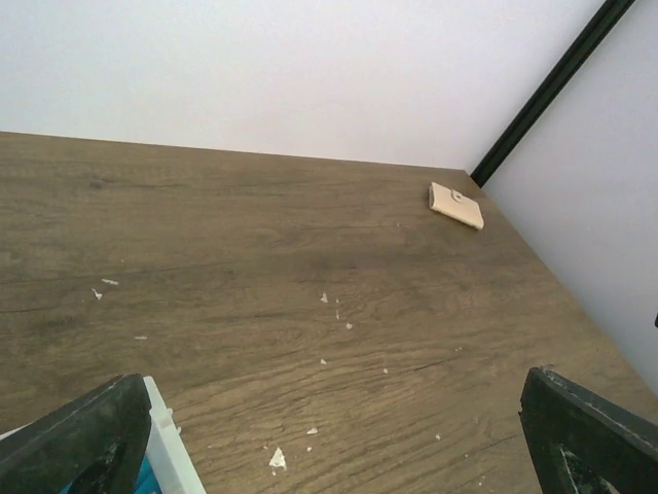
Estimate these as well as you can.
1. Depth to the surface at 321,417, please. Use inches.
15.3
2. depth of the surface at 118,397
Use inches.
3.2
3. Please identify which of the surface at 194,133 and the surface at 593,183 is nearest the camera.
surface at 194,133
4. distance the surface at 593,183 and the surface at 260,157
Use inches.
23.8
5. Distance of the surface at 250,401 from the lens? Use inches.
14.7
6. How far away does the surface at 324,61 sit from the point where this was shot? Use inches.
22.7
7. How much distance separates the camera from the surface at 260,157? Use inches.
25.2
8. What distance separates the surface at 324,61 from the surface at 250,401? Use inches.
18.3
